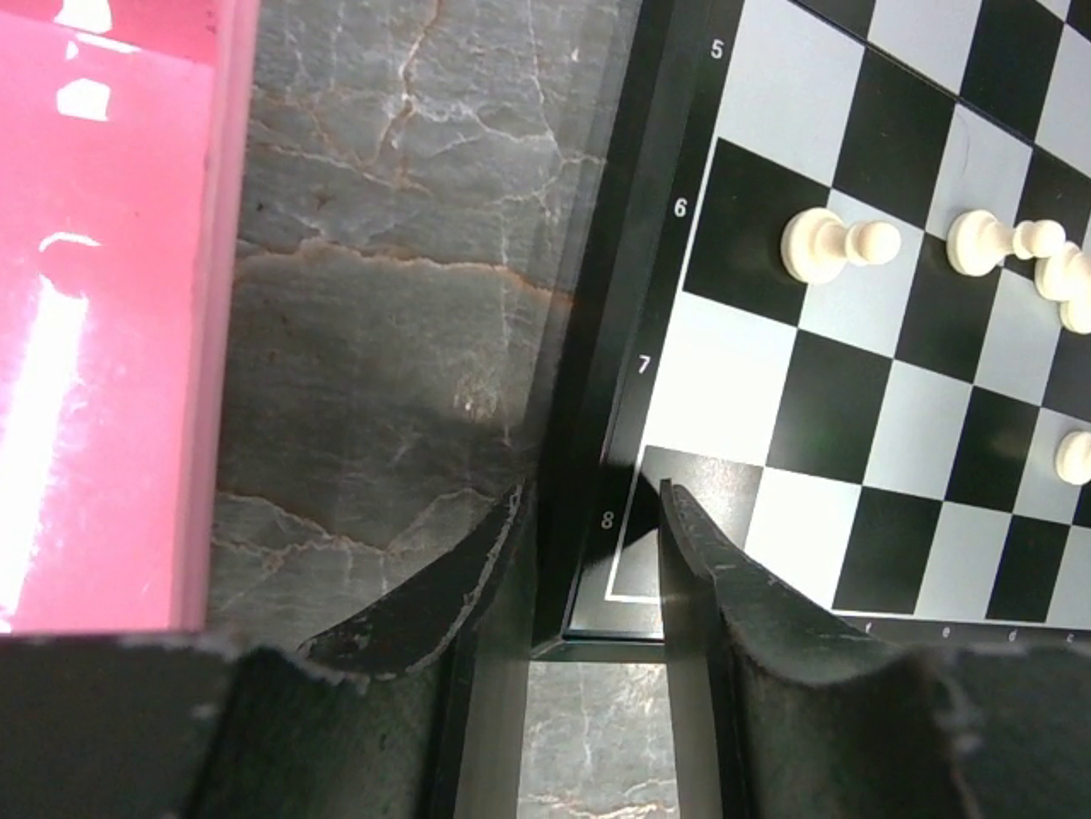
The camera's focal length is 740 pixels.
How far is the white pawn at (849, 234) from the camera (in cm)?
15.1
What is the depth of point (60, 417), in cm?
11.4
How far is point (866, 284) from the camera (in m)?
0.170
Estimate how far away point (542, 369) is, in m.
0.154
